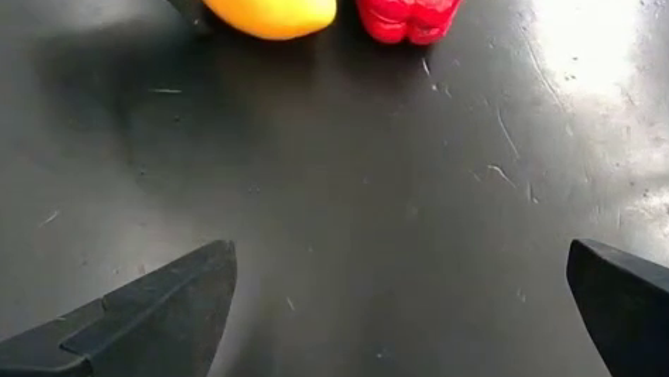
> Where along the depth axis is the surface at 335,369, counting from the camera, in cm? Format: JSON
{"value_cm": 18.1}
> Could you check if the surface at 263,235 is closer to the camera than 10 centimetres? Format: JSON
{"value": false}
> What depth does the camera see the surface at 31,153 at, in cm? Format: JSON
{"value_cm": 19.5}
> How big is the depth gap between the surface at 408,103 and the surface at 388,350, in cm? Format: JSON
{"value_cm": 4.5}
> Compute the depth of the surface at 243,201 in camera coordinates. Report lengths in cm. Format: JSON
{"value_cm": 20.0}
